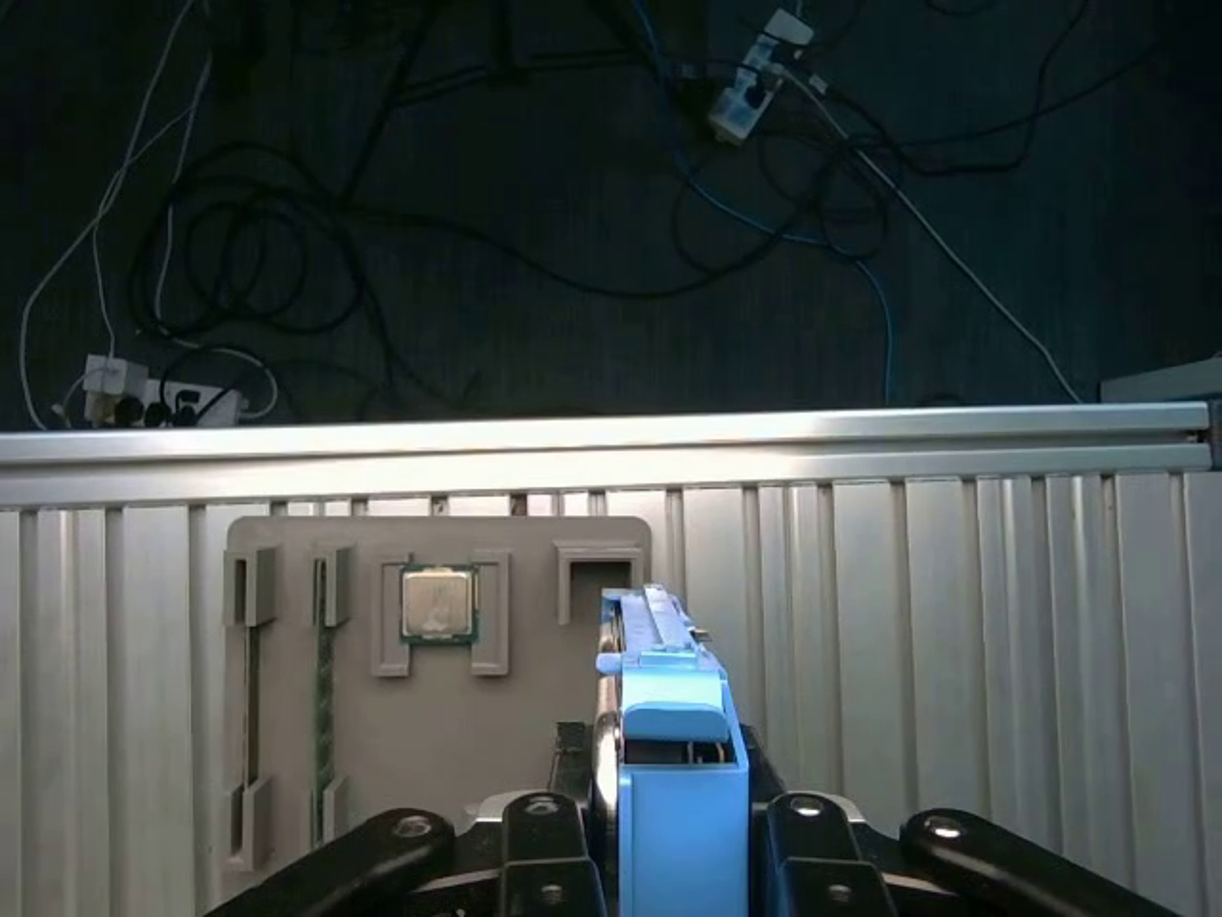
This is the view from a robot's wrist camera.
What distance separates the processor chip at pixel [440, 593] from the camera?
35.8 centimeters.
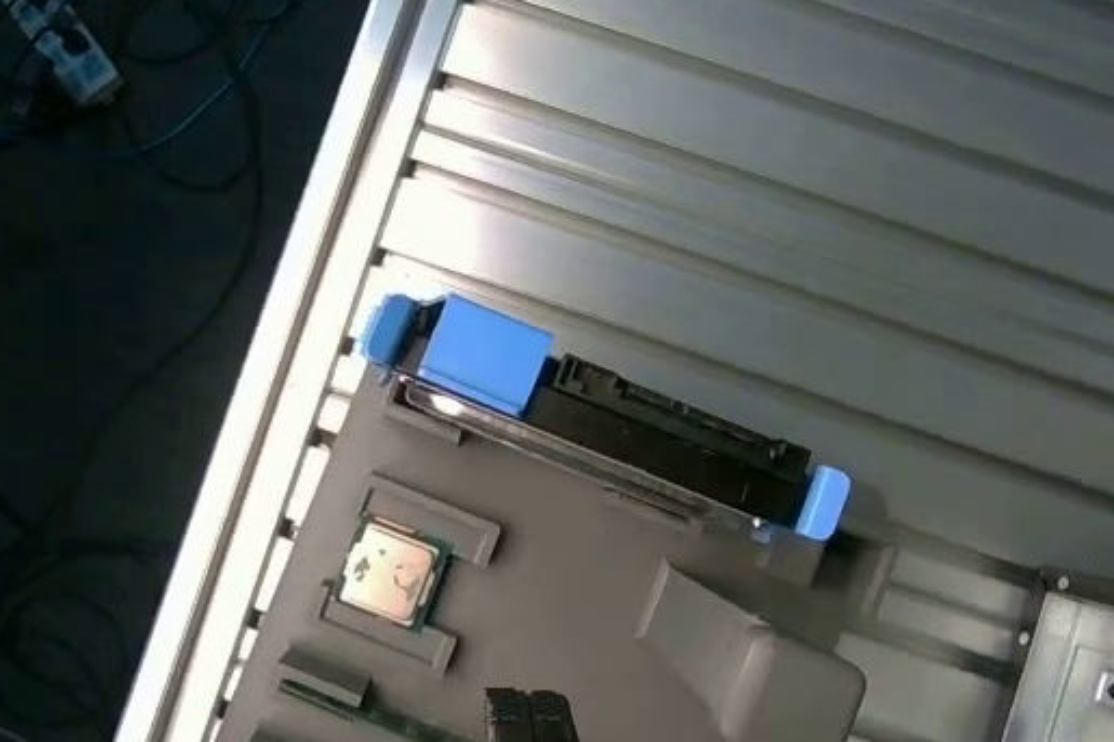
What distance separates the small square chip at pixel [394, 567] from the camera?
33.2 centimeters.
